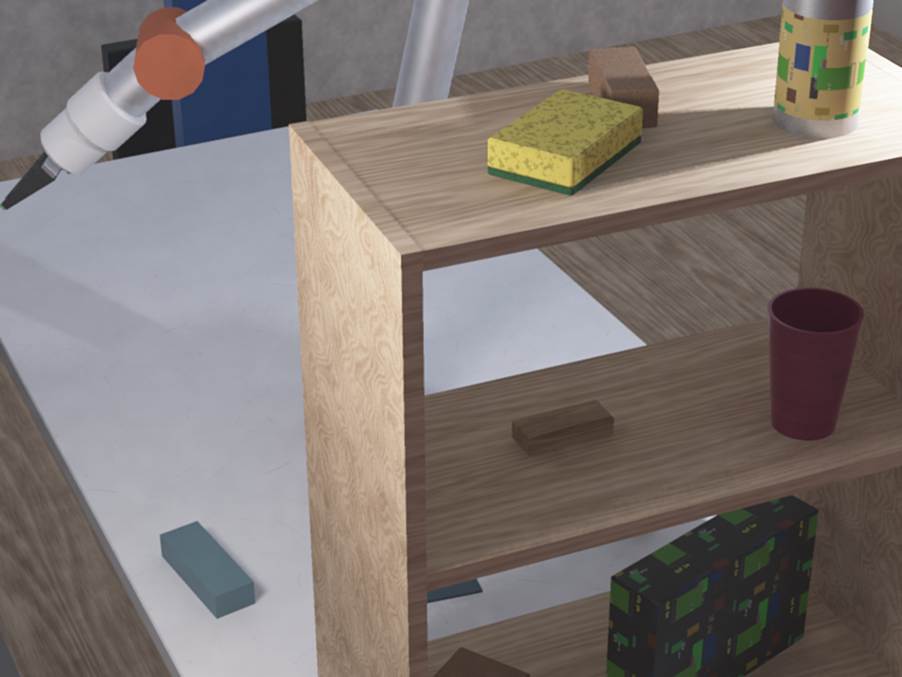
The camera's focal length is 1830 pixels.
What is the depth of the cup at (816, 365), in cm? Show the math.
True size ≈ 12.9 cm
Edge pixels: (816, 288), (816, 439)
Apparent size = 439 - 288 = 151 px
Depth = focal length × true size / apparent size = 1830 × 12.9 / 151 = 156.3 cm
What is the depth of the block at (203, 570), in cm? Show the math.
True size ≈ 5.0 cm
Edge pixels: (187, 586), (225, 552)
Apparent size = √((225 - 187)² + (586 - 552)²) = 51 px
Depth = focal length × true size / apparent size = 1830 × 5.0 / 51 = 179.4 cm
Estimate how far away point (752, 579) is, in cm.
166.4
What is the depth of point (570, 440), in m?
1.556
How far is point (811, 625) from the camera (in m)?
1.789
